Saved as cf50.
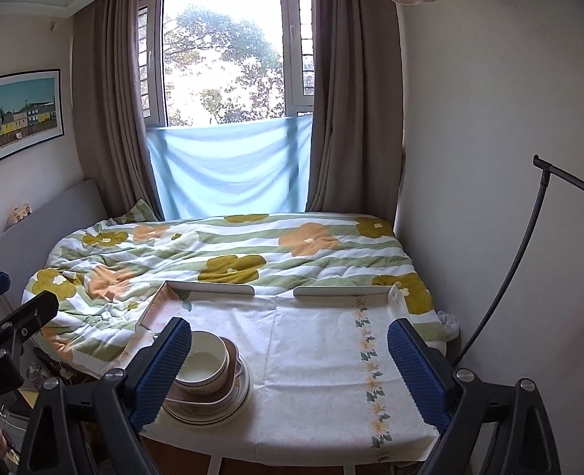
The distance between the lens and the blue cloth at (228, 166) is 164.6 centimetres.
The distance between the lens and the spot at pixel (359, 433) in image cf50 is 31.8 centimetres.
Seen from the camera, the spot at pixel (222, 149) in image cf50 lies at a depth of 159.5 centimetres.
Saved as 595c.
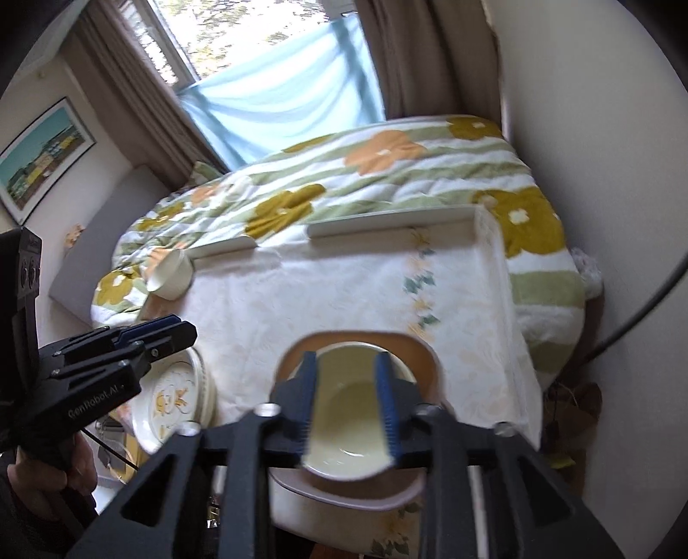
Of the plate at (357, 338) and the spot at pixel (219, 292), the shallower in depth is the plate at (357, 338).
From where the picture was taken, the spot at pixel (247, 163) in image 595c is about 149.2 centimetres away.
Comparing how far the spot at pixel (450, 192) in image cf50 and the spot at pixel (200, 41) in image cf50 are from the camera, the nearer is the spot at pixel (450, 192) in image cf50.
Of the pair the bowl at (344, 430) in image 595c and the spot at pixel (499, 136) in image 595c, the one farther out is the spot at pixel (499, 136) in image 595c.
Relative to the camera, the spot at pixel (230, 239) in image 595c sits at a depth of 43.9 centimetres.
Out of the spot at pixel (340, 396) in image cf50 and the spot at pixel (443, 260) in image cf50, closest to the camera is the spot at pixel (340, 396) in image cf50.
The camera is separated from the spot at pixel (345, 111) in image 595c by 118.2 centimetres.
